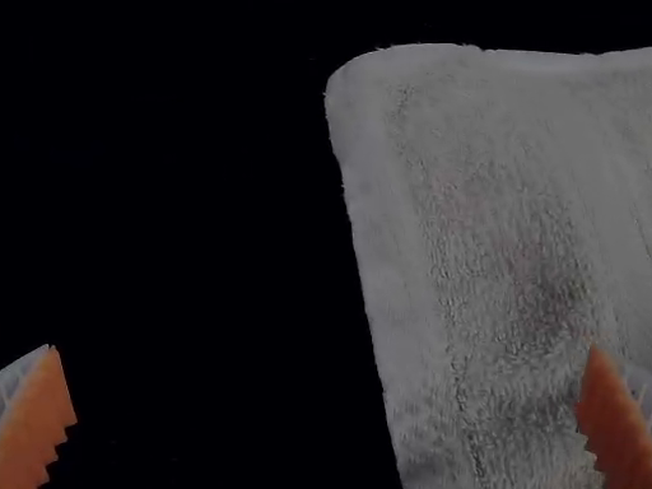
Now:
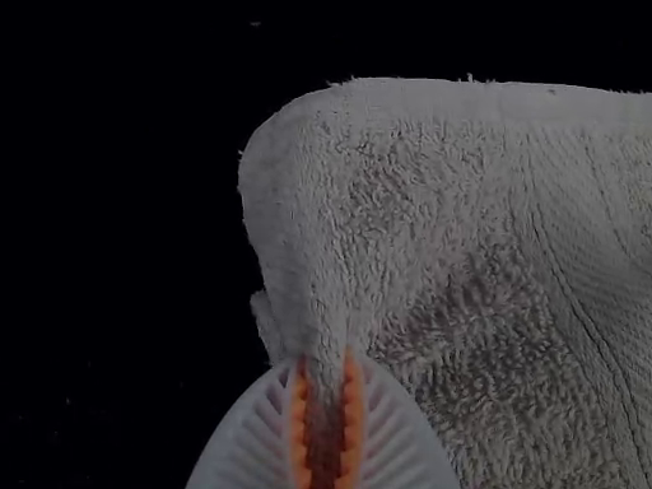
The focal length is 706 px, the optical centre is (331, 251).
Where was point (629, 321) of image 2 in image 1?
out of view
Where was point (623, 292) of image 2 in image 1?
out of view
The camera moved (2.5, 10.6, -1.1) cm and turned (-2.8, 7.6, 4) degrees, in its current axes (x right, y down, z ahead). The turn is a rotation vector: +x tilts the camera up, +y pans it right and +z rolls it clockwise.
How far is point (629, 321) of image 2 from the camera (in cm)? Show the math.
Match in image 1: out of view, so can't triangulate
Depth ≈ 15.0 cm
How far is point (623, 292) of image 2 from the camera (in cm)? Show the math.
Match in image 1: out of view, so can't triangulate
Depth ≈ 15.2 cm
